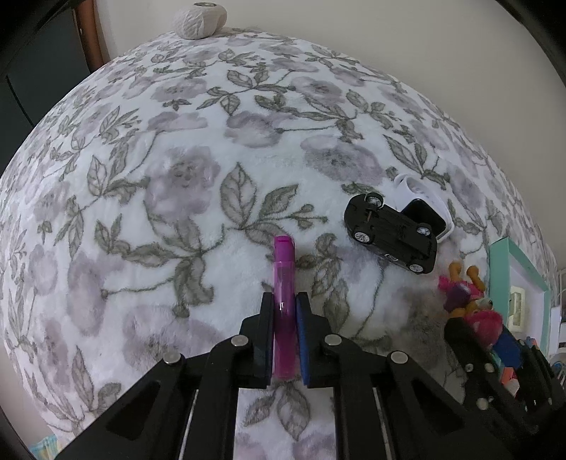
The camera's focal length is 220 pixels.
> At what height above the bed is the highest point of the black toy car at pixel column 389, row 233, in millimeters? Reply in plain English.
Its top is 26 mm up.
